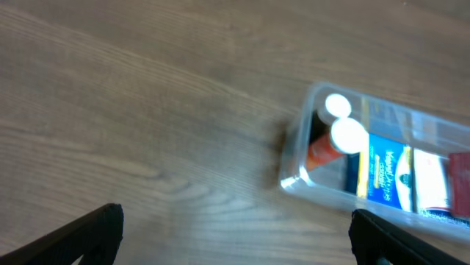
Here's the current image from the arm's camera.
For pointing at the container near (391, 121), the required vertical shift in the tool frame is down.
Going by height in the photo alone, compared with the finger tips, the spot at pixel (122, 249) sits lower.
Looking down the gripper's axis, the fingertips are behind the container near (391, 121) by 21.3 cm.
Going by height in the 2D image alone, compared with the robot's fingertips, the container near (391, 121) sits higher.
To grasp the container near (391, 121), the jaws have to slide right.
